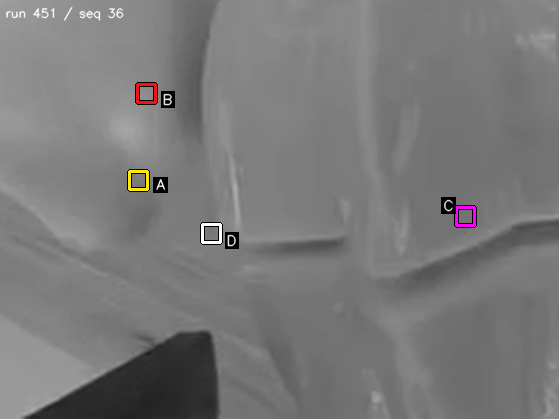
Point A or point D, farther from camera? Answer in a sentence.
From the camera's viewpoint, the farther of point A and point D is point D.
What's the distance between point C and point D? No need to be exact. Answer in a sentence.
The actual distance between point C and point D is close to 7 cm.
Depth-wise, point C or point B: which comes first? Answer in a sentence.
In this photo, of point C and point B, the one closer to the camera is point C.
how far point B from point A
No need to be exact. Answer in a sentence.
Point A lies at a distance from point B of about 1 cm.
